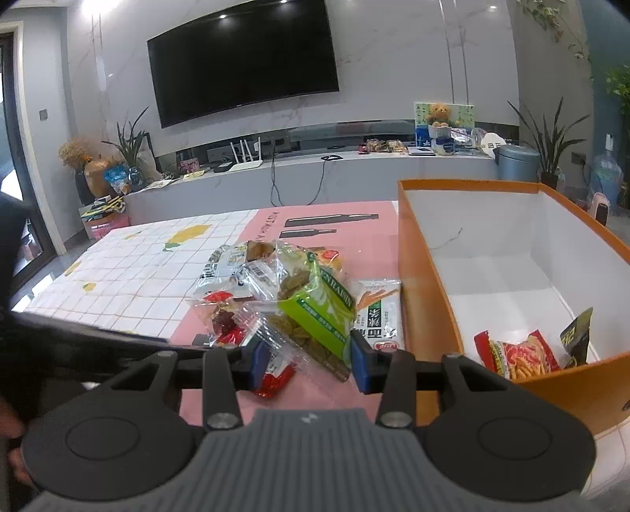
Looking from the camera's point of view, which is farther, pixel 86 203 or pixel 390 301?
pixel 86 203

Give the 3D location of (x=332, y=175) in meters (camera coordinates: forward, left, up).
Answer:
(1.517, -0.114, 0.476)

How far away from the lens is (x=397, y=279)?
1.104 feet

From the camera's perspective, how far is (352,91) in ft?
4.848

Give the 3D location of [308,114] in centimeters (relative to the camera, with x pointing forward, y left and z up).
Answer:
(158.9, 1.7, 89.8)

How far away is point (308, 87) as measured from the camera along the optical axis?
1421 mm

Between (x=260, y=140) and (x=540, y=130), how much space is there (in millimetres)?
1802

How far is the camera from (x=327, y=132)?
1.650 metres

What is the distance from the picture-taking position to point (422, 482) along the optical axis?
0.131ft

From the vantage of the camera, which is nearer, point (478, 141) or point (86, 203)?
point (478, 141)

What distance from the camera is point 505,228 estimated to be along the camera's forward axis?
1.090 ft

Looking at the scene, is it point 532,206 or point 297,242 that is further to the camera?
point 297,242

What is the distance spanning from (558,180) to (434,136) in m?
0.863

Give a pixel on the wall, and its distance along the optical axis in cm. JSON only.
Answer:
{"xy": [393, 59], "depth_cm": 133.0}

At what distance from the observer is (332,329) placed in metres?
0.123

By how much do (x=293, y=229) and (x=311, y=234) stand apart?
44mm

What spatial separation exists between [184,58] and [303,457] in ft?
6.621

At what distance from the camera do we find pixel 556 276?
27.2 cm
